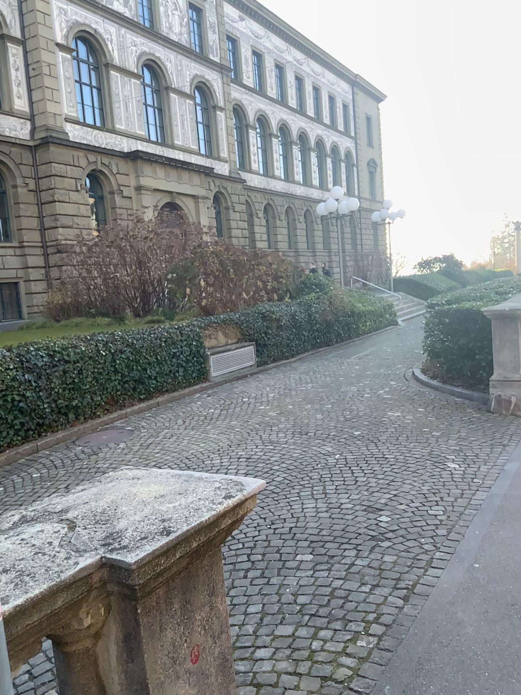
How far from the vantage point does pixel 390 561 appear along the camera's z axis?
11.3 ft

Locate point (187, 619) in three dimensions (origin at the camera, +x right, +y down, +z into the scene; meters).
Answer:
(-0.18, 0.69, 1.43)

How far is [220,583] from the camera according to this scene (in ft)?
5.09

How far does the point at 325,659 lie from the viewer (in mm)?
2543

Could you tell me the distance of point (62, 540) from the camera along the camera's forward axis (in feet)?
3.99

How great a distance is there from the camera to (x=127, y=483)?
5.17 ft

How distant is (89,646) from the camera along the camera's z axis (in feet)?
4.33

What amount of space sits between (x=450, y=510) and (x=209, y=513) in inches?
128

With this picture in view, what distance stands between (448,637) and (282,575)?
1068mm

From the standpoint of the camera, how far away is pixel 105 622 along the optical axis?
51.2 inches

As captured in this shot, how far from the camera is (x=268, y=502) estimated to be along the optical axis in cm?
474

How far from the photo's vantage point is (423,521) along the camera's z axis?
4.02 metres

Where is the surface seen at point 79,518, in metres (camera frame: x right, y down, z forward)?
(-0.41, 0.41, 1.33)

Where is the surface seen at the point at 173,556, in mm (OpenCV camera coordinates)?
(-196, 496, 1326)
